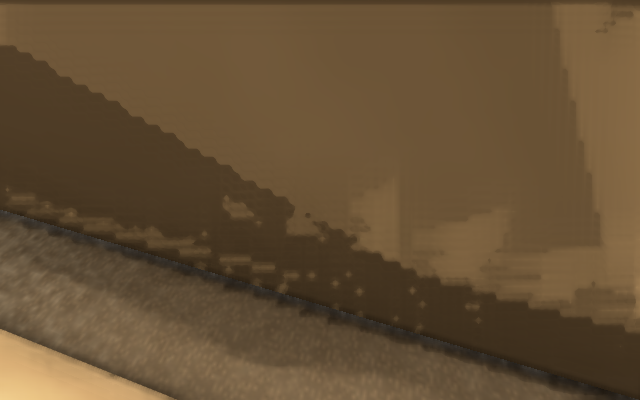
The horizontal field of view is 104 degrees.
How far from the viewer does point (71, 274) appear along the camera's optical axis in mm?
521

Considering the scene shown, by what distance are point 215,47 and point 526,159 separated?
14.7 cm

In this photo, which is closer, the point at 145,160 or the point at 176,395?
the point at 145,160

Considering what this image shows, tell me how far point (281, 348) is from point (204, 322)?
0.501 feet

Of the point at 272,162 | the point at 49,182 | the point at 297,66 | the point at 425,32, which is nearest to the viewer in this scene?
the point at 425,32

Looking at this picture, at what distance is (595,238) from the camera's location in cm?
14.0

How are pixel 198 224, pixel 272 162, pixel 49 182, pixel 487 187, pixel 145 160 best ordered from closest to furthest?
1. pixel 487 187
2. pixel 272 162
3. pixel 145 160
4. pixel 198 224
5. pixel 49 182

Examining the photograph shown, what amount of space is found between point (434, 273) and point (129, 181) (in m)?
0.313

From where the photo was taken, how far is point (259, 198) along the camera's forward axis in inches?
8.26

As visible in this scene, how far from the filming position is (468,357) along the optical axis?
43.2 cm

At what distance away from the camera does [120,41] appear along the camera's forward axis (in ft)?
0.400

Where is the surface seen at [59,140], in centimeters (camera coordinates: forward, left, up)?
(22.5, 23.3, 5.3)

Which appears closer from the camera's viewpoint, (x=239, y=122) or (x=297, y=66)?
(x=297, y=66)

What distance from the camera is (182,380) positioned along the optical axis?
418mm

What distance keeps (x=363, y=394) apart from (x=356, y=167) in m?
0.423

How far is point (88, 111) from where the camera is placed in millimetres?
177

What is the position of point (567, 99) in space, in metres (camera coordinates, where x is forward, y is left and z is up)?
(0.089, -0.088, 0.036)

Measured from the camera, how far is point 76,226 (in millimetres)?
522

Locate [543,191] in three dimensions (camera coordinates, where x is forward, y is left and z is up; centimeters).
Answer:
(12.4, -11.0, 0.4)

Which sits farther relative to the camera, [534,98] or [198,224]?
[198,224]

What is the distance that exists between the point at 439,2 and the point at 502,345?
0.454 meters

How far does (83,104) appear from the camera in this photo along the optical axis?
0.563ft

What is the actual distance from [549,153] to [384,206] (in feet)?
0.285
